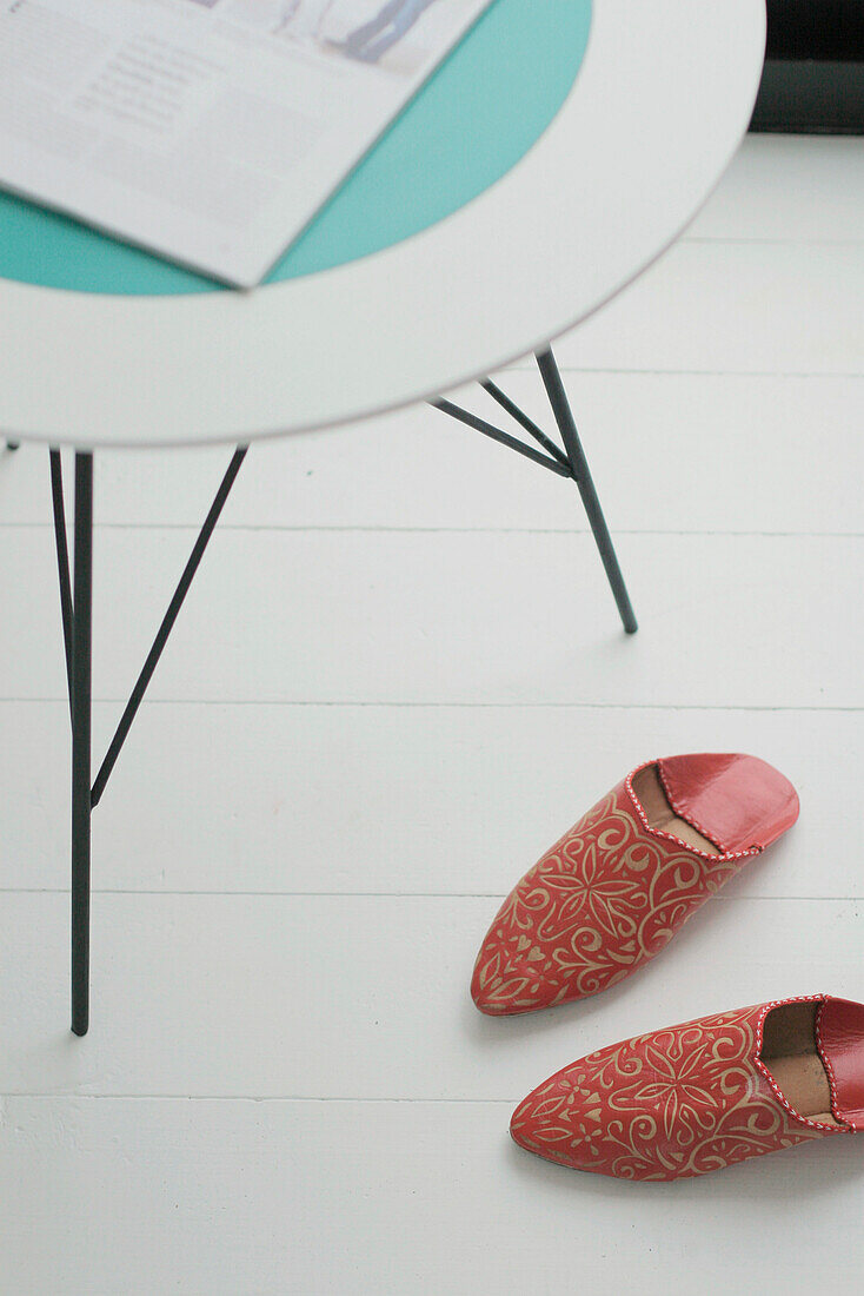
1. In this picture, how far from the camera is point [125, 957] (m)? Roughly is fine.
1.2
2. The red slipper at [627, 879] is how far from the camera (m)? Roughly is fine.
1.2
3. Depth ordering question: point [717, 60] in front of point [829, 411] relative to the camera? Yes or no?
Yes.
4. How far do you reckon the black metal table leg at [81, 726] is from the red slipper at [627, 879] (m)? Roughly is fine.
0.4
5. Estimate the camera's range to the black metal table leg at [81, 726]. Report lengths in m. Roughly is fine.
1.1
